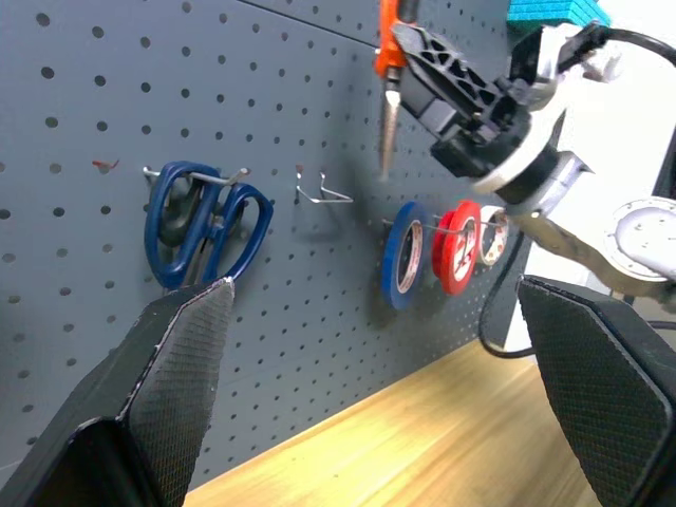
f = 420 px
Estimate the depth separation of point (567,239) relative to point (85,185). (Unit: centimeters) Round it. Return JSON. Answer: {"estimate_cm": 4}
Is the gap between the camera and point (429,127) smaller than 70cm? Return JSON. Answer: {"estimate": true}
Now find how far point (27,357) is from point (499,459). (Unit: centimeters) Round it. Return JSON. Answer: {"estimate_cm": 45}
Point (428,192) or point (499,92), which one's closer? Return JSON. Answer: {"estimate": "point (499,92)"}
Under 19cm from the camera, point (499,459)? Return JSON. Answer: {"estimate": false}
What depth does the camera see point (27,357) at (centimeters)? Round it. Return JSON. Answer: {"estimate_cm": 24}
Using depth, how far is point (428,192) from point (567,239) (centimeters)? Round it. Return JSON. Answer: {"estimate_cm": 20}
